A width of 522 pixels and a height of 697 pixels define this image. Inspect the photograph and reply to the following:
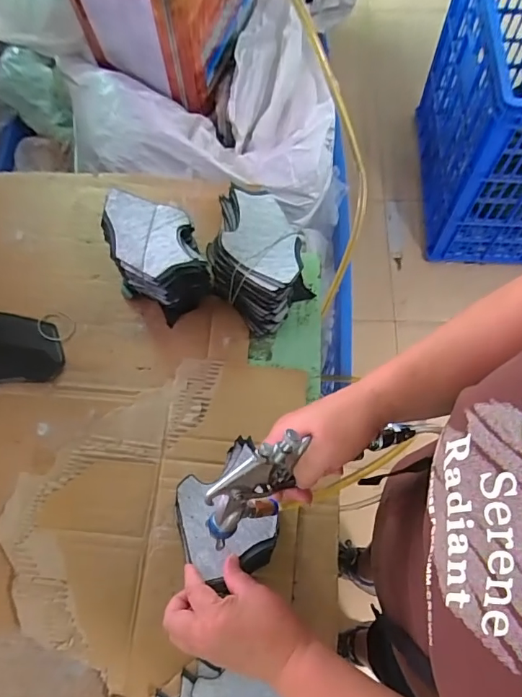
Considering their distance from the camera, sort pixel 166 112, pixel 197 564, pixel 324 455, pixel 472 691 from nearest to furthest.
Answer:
1. pixel 472 691
2. pixel 324 455
3. pixel 197 564
4. pixel 166 112

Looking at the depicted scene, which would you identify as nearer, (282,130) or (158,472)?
(158,472)

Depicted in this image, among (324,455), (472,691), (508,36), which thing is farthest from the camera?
(508,36)

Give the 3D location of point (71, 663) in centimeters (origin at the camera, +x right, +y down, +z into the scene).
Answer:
(-22.0, 36.4, 45.2)

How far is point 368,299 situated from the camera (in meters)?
1.646

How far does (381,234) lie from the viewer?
1.823m

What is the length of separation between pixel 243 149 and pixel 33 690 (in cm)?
94.0

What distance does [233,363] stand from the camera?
655mm

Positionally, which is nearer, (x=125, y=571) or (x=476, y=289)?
(x=125, y=571)

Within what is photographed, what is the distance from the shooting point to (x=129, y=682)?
0.433 m

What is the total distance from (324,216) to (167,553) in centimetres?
80.7

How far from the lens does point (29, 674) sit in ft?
1.458

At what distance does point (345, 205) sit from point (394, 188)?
0.908 metres

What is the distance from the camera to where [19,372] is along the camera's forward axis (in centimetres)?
63.1

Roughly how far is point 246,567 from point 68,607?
22.4cm

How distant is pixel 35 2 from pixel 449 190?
1170 mm

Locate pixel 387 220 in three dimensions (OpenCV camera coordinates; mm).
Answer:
(437, -391, 1841)

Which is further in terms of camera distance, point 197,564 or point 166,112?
point 166,112

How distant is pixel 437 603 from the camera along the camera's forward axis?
24.4cm

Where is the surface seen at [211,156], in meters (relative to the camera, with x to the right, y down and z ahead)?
(-0.090, -0.295, 0.910)

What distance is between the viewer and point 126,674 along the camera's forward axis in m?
0.437

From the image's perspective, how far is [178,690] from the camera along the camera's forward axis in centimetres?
43.0

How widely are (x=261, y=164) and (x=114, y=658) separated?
0.808m
